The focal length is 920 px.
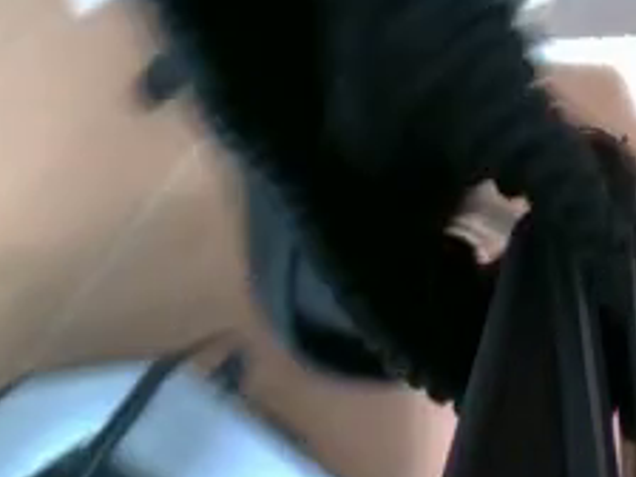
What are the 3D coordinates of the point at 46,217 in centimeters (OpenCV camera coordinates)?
(-33.4, -2.6, 129.1)

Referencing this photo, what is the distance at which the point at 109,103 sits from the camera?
132.2 centimetres

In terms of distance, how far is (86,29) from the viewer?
1.35 m

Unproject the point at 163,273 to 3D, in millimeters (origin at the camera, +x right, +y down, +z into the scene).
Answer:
(-189, 46, 1266)

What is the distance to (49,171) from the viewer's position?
1.30m

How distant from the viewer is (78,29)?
1.35 meters

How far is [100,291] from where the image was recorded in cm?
126.6

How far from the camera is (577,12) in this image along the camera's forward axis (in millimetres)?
1154

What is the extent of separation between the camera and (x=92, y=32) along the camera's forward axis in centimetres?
134.6

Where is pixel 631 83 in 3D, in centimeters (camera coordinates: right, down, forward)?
(44.4, -22.2, 126.2)

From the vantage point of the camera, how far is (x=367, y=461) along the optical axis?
1.20 m

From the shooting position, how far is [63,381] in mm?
991
